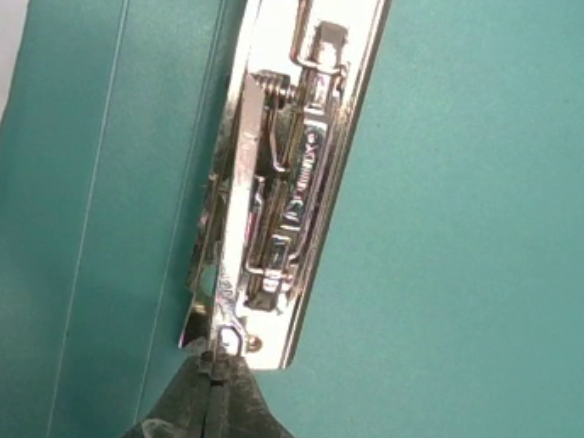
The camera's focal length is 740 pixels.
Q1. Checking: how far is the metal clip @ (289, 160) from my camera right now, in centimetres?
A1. 16.4

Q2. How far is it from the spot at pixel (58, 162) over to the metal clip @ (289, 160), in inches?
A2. 2.0

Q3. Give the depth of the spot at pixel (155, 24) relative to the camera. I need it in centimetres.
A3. 16.0

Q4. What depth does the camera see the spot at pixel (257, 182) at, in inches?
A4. 6.5

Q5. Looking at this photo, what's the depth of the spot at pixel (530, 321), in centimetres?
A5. 19.7

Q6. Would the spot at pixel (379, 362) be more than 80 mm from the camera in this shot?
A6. Yes.

